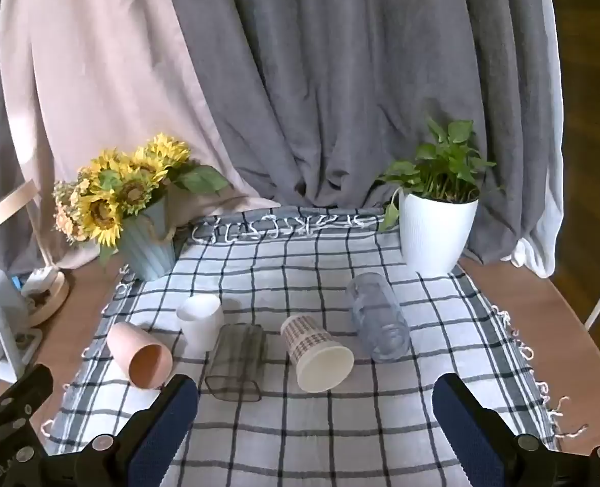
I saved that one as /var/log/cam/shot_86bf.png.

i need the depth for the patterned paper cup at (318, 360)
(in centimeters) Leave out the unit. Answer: 33.5
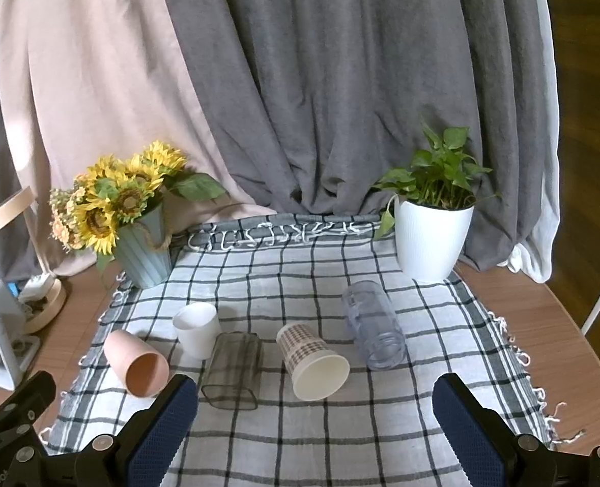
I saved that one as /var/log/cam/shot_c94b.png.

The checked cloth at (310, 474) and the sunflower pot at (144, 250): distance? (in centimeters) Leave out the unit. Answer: 47.2
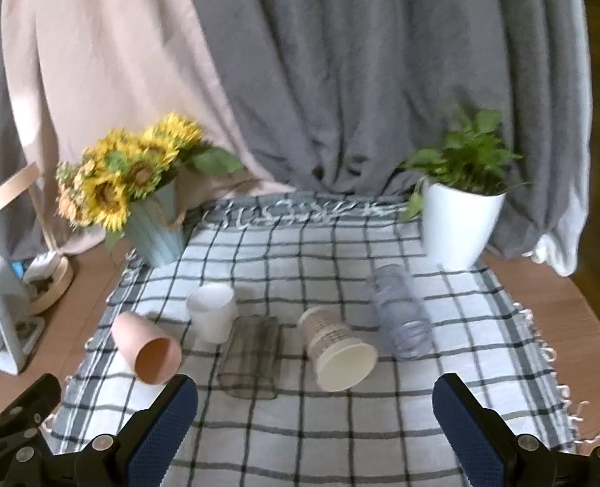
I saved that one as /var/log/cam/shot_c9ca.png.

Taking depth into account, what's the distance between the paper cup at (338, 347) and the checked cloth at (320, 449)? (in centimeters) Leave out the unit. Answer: 11.5
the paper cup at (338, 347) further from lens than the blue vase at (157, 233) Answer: no
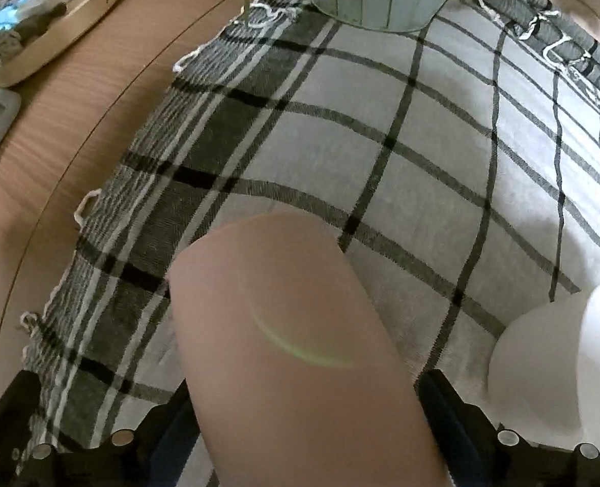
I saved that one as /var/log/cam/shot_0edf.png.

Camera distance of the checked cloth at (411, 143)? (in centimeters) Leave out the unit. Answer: 15.2
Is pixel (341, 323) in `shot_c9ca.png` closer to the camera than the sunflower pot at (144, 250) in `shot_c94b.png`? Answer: yes
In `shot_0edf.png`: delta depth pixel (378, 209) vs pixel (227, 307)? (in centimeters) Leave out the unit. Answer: 6.5
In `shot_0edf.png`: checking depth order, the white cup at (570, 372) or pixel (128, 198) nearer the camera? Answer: white cup at (570, 372)
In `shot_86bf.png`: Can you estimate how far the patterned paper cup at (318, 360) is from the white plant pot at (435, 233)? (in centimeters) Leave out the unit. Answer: 28.5
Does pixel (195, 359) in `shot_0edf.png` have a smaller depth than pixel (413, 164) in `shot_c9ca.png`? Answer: yes
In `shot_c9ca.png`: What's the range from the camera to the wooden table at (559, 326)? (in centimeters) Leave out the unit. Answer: 36.8
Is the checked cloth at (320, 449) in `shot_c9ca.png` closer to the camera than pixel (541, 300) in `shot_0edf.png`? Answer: no
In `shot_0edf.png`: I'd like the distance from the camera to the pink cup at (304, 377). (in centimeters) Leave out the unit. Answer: 6.7
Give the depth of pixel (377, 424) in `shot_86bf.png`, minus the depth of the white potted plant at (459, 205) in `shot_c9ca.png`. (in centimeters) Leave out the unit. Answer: -10.7
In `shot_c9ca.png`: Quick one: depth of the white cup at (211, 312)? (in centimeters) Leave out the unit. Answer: 37.1
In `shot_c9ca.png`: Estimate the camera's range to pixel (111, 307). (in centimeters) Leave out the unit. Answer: 49.1
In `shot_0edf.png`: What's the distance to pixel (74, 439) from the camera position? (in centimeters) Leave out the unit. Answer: 11.1
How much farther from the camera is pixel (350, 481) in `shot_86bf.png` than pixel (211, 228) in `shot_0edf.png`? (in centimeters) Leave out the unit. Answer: 11.5
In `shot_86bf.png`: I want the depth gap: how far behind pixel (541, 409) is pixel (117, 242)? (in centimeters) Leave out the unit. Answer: 17.8
